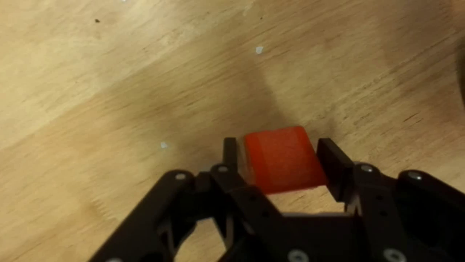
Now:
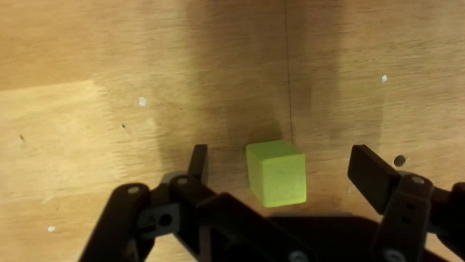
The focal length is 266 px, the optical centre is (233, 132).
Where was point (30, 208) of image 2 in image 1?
[232, 27]
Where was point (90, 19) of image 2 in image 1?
out of view
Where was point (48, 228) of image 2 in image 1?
[256, 50]
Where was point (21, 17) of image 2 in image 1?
out of view
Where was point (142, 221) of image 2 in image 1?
on the gripper
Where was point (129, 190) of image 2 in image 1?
on the gripper
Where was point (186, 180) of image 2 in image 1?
on the gripper
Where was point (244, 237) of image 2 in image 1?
on the gripper
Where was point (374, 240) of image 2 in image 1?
on the gripper
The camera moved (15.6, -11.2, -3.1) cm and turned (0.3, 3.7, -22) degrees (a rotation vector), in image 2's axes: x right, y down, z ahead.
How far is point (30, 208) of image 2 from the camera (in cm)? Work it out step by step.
Match in image 1: (232, 27)
Lens distortion: small
Corrected for the turn = (232, 27) rotated by (-0.3, -3.7, 22) degrees = (254, 33)
Parallax in x = 254 - 30 = 224 px
Pixels from centre = 254 - 233 = 21 px
Depth = (focal length · move right - pixels from centre · move ahead) / parallax = (266 · 15.6 - 21 · (-3.1)) / 224 = (4149.6 - (-65.1)) / 224 = 4214.7 / 224 = 18.8 cm
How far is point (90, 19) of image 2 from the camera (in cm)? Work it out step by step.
Match in image 1: out of view, so can't triangulate
Depth ≈ 15.7 cm
